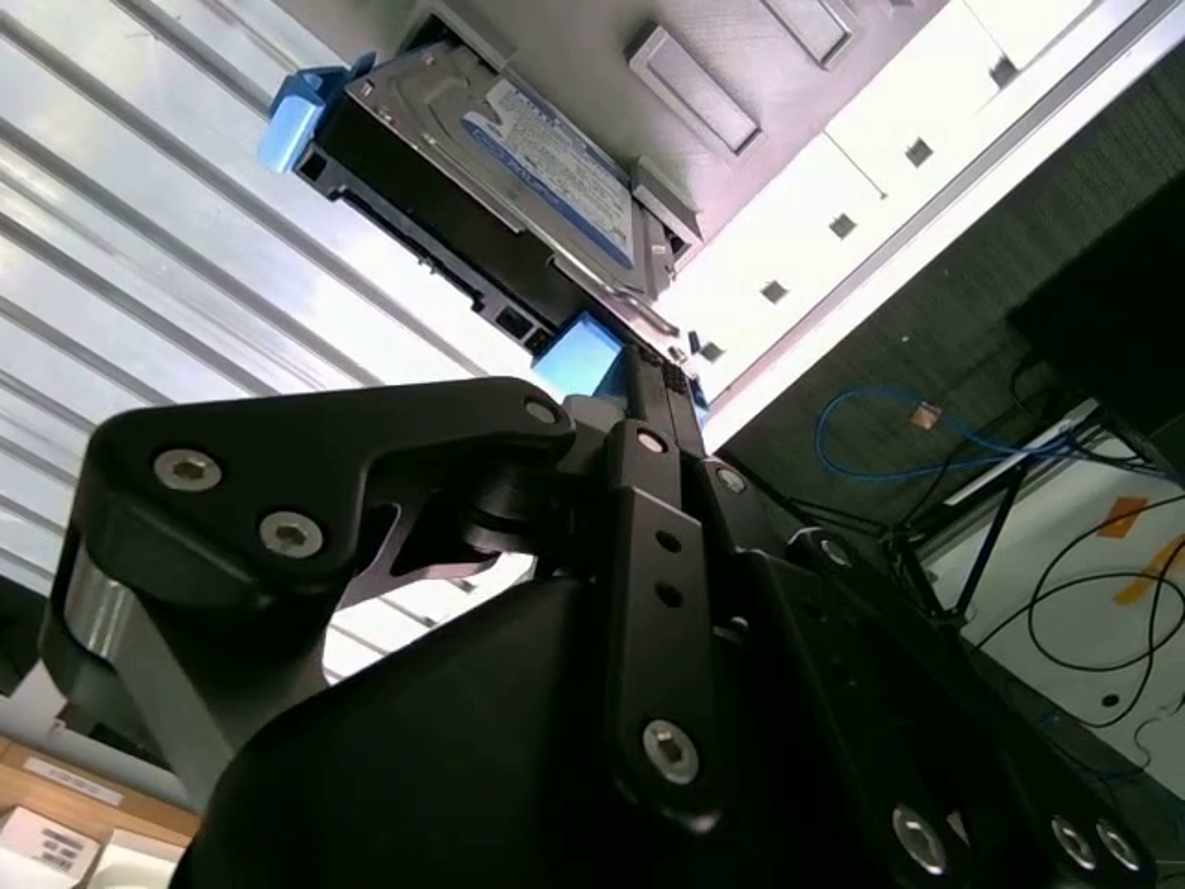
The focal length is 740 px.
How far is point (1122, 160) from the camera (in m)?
1.058
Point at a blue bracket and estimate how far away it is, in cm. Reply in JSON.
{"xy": [310, 91], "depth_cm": 14.3}
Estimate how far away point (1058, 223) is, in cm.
111.0
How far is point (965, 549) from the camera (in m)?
1.287
